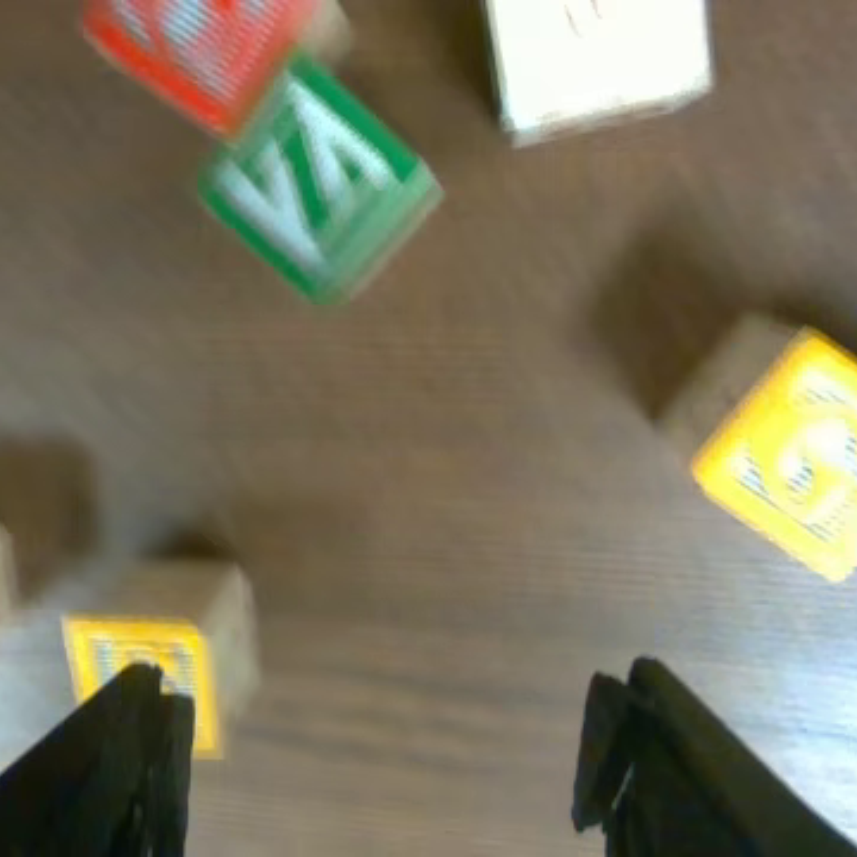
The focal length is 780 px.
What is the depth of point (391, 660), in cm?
18.7
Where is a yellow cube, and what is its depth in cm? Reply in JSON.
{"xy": [829, 443], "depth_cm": 12.8}
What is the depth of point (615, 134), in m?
0.149
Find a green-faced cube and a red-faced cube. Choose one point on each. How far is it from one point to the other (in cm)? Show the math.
Green-faced cube: pixel (320, 189), depth ≈ 13.1 cm
Red-faced cube: pixel (203, 48), depth ≈ 12.8 cm
Difference across the image ≈ 3.0 cm
Depth difference = 13.1 - 12.8 = 0.3 cm
Distance = sqrt(difference across the image^2 + depth difference^2) = sqrt(3.0^2 + 0.3^2) = 3.0 cm
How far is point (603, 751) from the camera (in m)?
0.090
